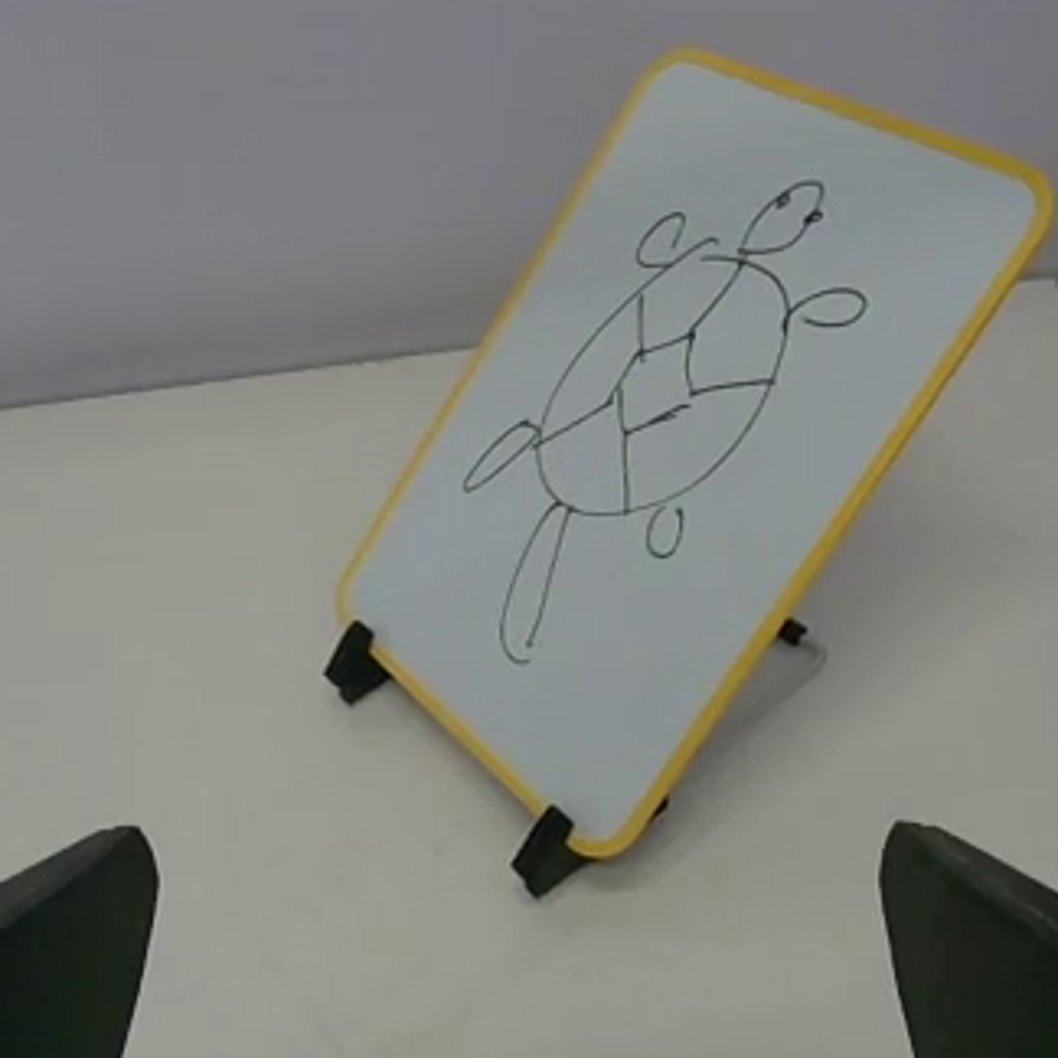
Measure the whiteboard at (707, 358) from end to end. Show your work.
Actual size: about 29.7 cm
Edge pixels: (454, 736), (873, 112)
Size in the image = sqrt((873 - 454)^2 + (736 - 112)^2) = 752 px
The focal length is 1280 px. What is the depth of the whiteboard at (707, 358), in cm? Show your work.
Distance from the camera = focal length * actual size / size in the image = 1280 * 29.7 / 752 = 50.6 cm
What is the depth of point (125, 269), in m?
0.78
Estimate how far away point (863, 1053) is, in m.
0.46
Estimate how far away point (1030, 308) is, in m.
0.72
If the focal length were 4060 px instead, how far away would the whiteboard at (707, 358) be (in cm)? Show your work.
Distance from the camera = focal length * actual size / size in the image = 4060 * 29.7 / 752 = 160.3 cm
